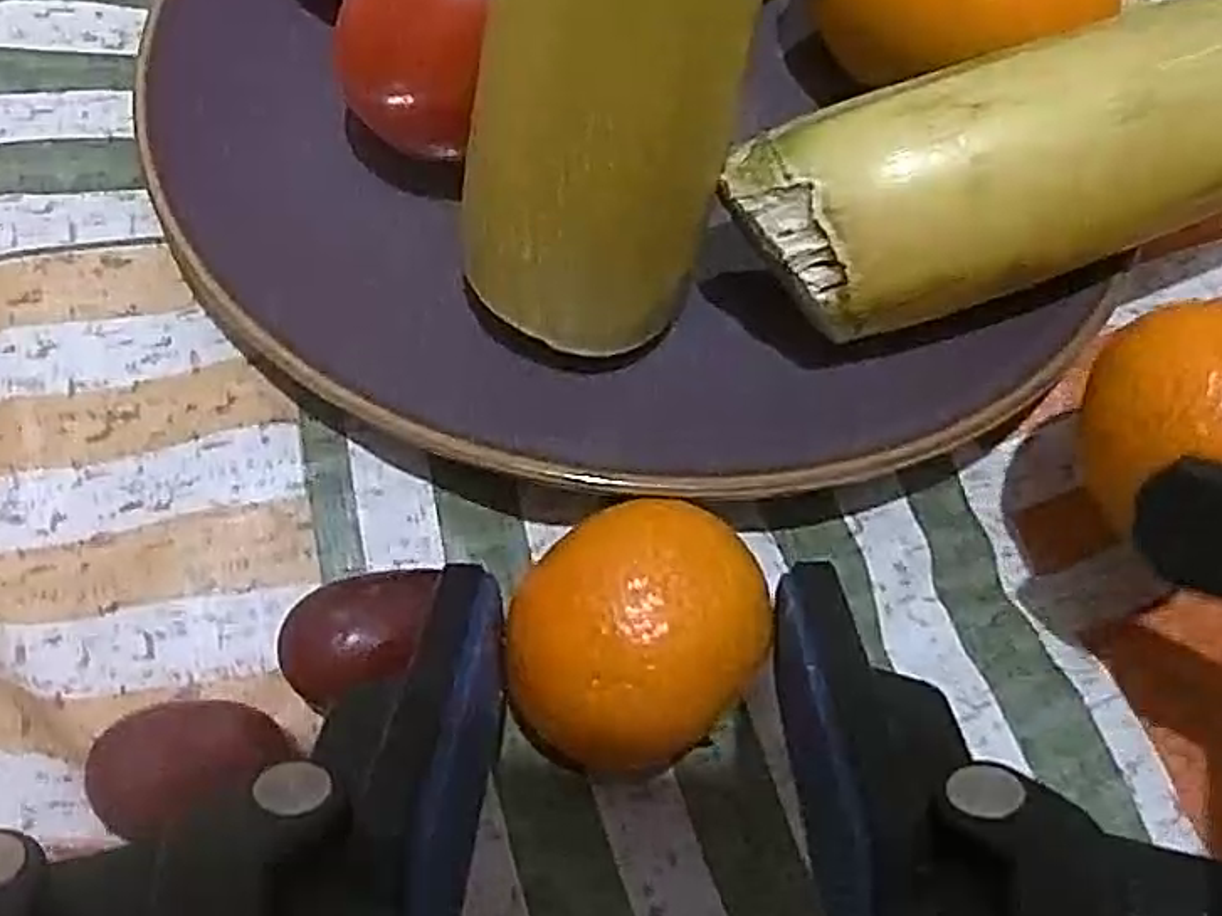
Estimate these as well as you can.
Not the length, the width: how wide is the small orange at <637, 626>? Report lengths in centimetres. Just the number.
3.2
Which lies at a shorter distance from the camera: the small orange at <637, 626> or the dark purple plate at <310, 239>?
small orange
